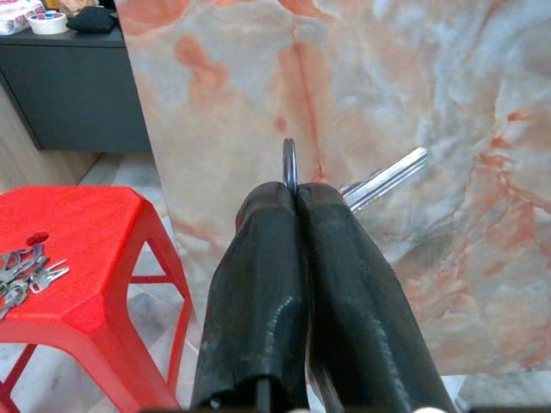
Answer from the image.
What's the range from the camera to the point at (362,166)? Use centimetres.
Roughly 30.6 centimetres from the viewpoint.
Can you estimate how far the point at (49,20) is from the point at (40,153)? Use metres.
Somewhere around 0.415 metres.
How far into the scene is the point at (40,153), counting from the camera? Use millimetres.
1127 millimetres.
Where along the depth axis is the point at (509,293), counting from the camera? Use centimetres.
42.2 centimetres or so.
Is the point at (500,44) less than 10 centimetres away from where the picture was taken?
Nope.
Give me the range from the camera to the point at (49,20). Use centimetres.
That's 93.1 centimetres.
